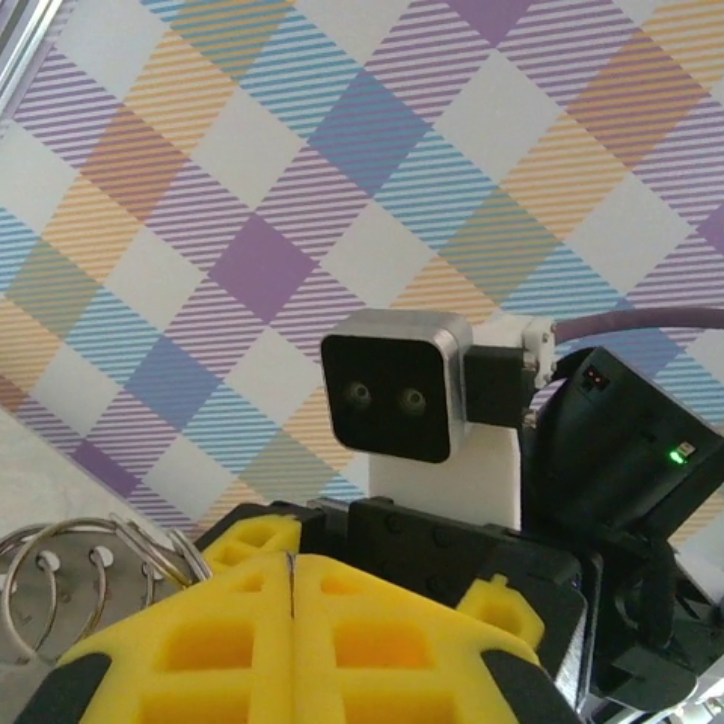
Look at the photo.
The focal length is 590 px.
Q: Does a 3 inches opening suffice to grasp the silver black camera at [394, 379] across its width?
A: Yes
